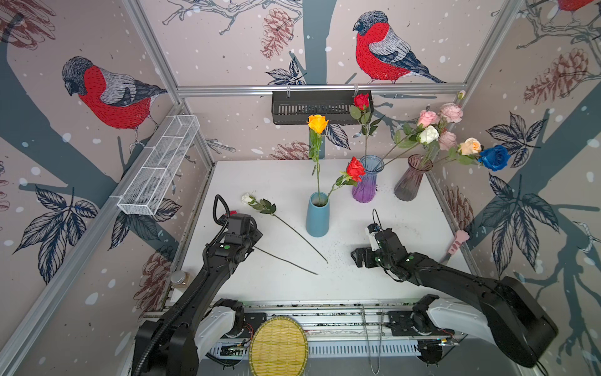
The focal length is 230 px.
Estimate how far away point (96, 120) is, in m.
0.635
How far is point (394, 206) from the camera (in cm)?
109.7
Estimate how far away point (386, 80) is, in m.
0.969
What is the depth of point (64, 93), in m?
0.553
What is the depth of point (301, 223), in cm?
99.9
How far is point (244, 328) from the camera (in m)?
0.731
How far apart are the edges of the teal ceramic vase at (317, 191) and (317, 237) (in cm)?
22.7
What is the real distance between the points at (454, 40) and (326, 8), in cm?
49.2
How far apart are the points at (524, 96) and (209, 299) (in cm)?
104.1
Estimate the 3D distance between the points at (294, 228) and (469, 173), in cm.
76.7
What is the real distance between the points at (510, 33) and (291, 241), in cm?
108.9
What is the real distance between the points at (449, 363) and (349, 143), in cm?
94.6
